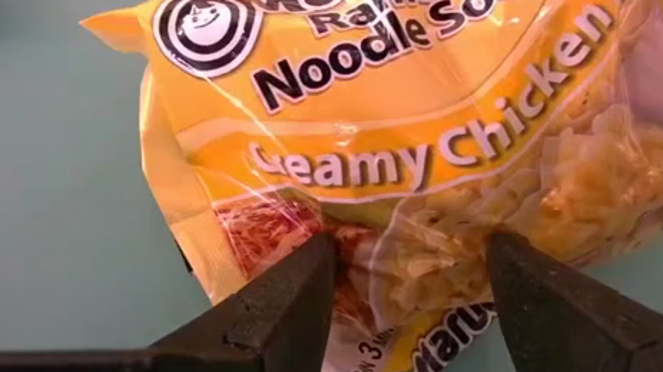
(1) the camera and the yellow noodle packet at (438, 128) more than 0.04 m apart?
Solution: yep
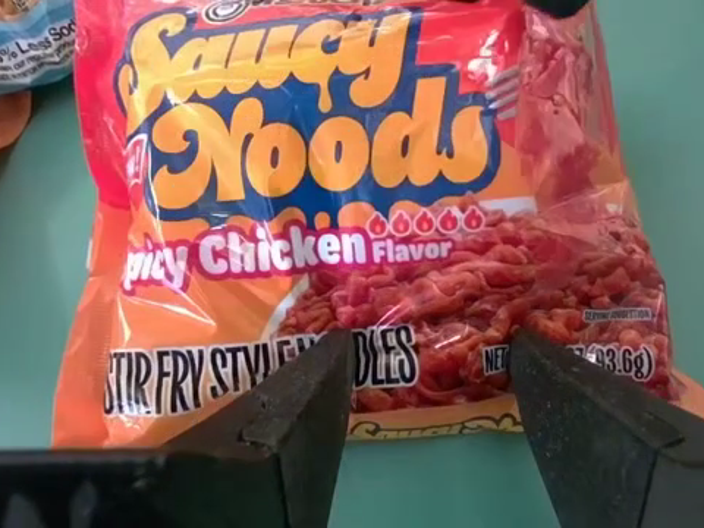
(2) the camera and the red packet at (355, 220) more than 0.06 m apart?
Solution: yep
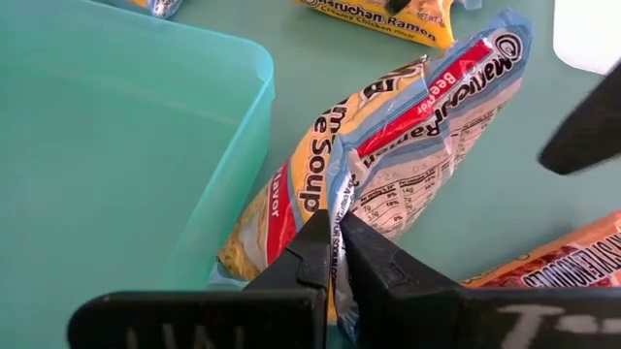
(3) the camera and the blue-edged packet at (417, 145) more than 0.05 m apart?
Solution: yep
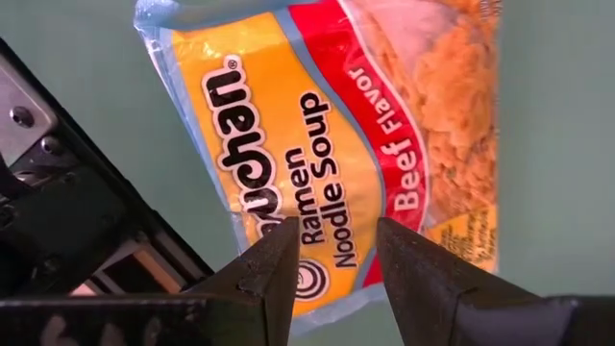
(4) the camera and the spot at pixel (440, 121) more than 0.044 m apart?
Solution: yep
